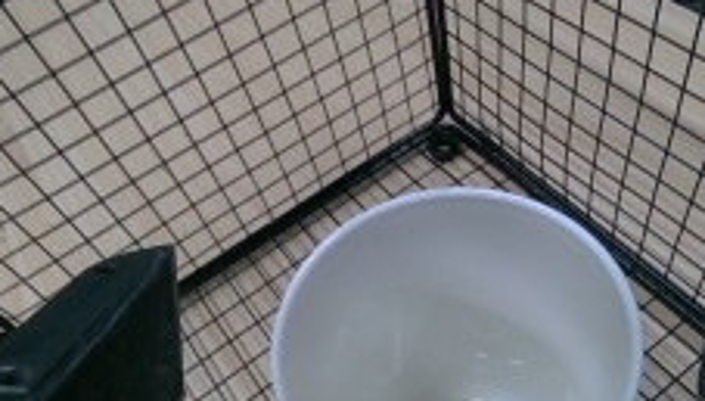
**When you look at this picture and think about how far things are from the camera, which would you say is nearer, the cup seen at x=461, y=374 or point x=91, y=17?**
cup seen at x=461, y=374

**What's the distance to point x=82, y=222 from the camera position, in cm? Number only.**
32.7

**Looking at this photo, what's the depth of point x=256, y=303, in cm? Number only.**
27.7

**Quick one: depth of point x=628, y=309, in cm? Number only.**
12.9

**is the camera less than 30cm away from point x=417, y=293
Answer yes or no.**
yes

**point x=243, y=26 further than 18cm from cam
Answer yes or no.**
yes

